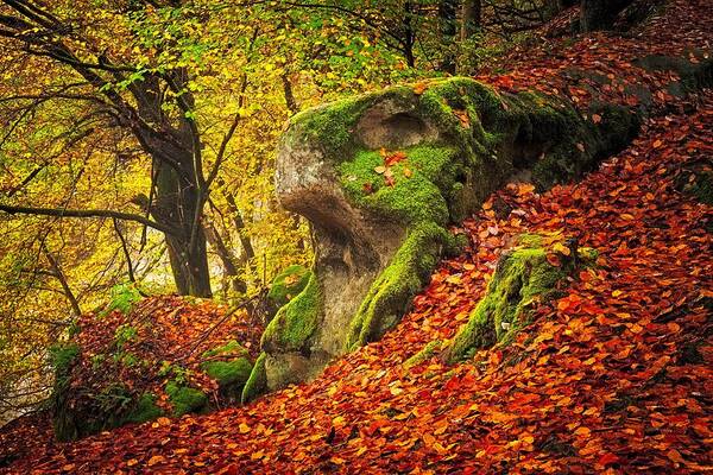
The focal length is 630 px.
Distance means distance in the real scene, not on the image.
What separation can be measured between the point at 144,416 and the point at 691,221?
7944mm

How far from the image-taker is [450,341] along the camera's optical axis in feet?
21.6

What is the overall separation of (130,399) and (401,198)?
5332 millimetres

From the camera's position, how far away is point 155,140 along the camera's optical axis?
50.3 feet

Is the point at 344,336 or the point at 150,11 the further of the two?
the point at 150,11

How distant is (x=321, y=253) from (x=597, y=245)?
403cm

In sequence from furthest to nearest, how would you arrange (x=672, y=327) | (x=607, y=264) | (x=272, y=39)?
(x=272, y=39)
(x=607, y=264)
(x=672, y=327)

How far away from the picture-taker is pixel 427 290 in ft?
25.9

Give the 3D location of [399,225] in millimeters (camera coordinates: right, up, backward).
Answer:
(569, 164, -8266)

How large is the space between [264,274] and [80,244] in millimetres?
5101

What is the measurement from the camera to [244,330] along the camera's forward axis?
12117 millimetres

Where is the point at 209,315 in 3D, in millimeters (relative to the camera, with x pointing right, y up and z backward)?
(-2938, -1558, -12609)

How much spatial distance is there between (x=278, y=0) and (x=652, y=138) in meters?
6.82

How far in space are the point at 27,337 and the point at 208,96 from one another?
874cm

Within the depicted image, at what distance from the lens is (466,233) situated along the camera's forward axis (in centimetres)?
836

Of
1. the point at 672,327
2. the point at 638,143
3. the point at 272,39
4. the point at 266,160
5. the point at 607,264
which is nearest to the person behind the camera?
the point at 672,327

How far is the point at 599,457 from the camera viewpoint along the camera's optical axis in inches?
148

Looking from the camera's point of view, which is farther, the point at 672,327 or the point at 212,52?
the point at 212,52

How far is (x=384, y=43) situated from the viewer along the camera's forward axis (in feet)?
42.7

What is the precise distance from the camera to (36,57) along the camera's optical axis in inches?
596

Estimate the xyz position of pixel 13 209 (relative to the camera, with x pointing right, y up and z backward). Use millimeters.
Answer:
(-7035, 573, -12922)

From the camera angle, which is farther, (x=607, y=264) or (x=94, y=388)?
(x=94, y=388)

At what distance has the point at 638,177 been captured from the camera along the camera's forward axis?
8.59 m
